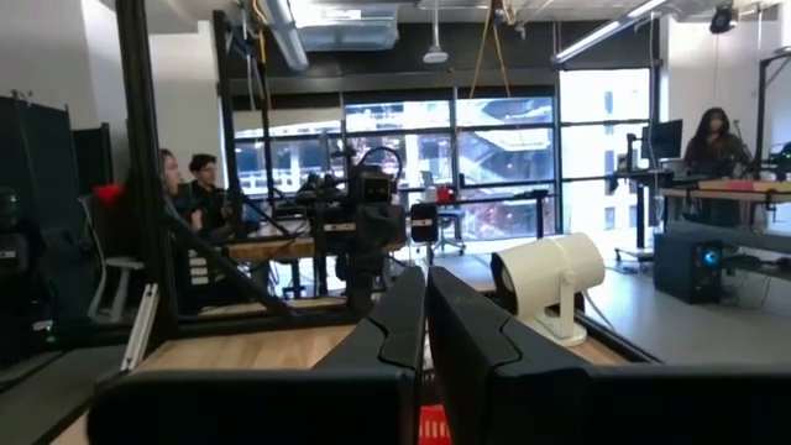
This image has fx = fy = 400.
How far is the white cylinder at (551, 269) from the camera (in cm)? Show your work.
Real span ≈ 15.3 cm
Edge pixels: (507, 287), (599, 251)
Span in pixels = sqrt((599 - 507)^2 + (287 - 251)^2) = 99 px
Distance from the camera = focal length * real span / span in pixels = 400 * 15.3 / 99 = 61.8 cm
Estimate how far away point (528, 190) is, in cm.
452.9
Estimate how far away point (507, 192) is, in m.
4.534
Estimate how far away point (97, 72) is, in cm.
316.9
